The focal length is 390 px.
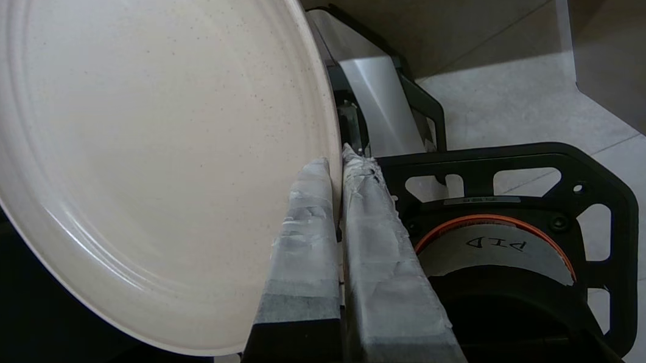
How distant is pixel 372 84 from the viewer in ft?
2.344

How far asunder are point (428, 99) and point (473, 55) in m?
0.233

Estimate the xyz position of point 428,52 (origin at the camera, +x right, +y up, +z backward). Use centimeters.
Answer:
(24.0, 29.5, -90.7)

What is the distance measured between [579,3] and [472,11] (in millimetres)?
211

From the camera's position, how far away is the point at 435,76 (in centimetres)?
92.2

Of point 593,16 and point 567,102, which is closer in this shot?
point 593,16

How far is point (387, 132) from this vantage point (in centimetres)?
73.2

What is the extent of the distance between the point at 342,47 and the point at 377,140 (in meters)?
0.181

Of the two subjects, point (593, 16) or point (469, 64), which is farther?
point (469, 64)

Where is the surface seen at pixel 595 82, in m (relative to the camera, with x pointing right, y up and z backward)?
(0.467, 0.170, -0.687)

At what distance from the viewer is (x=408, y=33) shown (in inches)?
35.66

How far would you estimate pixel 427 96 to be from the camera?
2.425ft

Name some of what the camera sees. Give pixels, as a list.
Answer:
- dish (137,143)

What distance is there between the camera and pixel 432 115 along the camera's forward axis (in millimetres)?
735

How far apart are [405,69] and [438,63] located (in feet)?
0.650

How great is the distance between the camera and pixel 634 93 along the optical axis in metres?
0.539

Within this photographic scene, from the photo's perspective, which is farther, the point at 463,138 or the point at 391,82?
the point at 463,138

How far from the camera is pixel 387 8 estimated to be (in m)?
0.900
